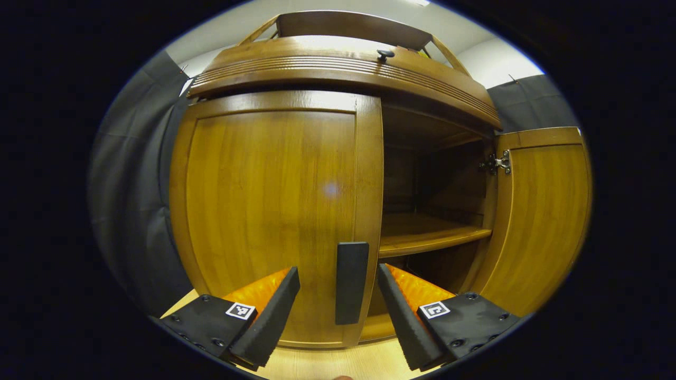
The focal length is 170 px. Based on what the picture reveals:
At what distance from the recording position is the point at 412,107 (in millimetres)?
203

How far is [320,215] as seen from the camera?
19.4 centimetres

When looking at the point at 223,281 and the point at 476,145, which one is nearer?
the point at 223,281

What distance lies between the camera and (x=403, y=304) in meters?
0.076

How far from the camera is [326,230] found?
19.6cm

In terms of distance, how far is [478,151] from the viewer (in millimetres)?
278

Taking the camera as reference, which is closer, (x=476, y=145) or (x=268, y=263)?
(x=268, y=263)

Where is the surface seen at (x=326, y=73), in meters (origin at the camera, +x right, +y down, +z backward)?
(-0.013, -0.172, -0.164)

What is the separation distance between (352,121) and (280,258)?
0.212 m

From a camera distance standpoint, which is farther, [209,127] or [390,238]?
[390,238]

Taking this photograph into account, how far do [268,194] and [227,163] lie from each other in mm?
69

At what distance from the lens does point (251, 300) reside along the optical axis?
7.7 centimetres

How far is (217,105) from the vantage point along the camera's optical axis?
0.157m

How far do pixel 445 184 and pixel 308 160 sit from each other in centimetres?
41.0

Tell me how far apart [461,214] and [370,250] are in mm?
306

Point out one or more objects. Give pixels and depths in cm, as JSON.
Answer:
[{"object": "dark upright handle", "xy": [351, 282], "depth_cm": 17.5}, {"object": "wooden shoe cabinet", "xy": [338, 68], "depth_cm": 16.6}, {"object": "inner shelf", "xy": [422, 237], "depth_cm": 24.9}]

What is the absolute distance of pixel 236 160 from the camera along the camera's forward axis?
0.172m

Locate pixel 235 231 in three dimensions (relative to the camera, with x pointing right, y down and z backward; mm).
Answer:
(-126, 56, -178)
